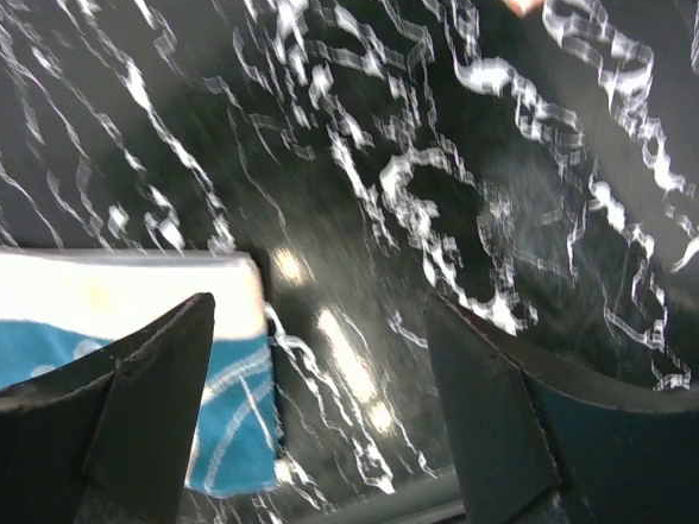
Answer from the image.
How far off is the towel seen at (18, 315) from the hand's fingertips? -> Approximately 34 cm
